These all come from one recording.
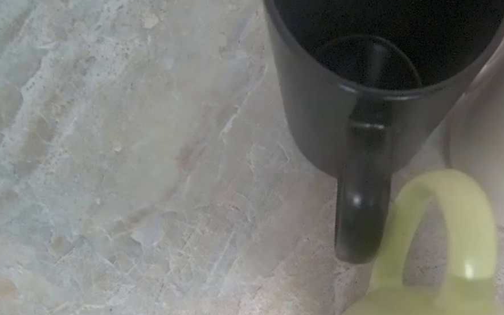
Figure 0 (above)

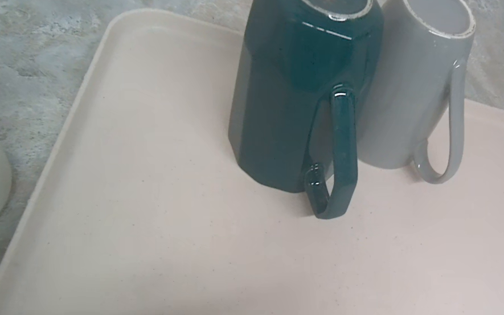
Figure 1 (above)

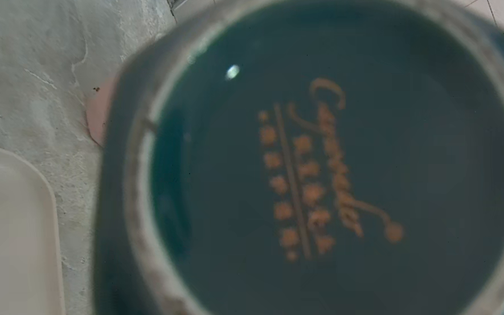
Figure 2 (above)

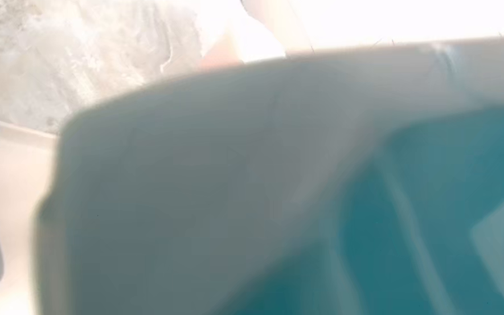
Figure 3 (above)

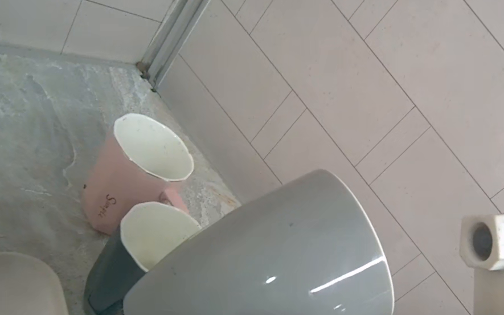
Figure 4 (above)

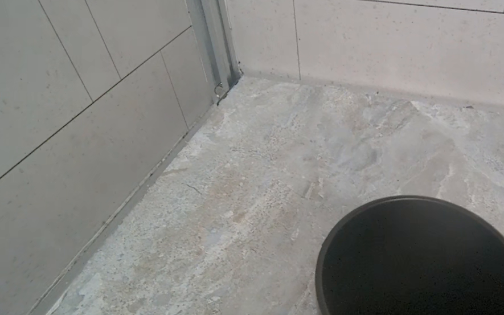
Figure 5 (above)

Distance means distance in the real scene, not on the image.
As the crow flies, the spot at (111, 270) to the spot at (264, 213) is 11.3 cm.
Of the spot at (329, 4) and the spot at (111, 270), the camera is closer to the spot at (111, 270).
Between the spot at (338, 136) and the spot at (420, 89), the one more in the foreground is the spot at (338, 136).
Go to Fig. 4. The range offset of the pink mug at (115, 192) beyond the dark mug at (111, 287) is 7.5 cm.
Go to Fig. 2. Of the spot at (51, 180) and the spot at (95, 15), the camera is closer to the spot at (51, 180).
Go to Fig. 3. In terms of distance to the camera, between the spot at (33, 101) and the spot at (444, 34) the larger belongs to the spot at (444, 34).
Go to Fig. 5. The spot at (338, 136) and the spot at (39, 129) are 23.9 cm apart.
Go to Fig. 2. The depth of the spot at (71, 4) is 51.3 cm.
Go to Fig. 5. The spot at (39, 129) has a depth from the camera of 34.3 cm.
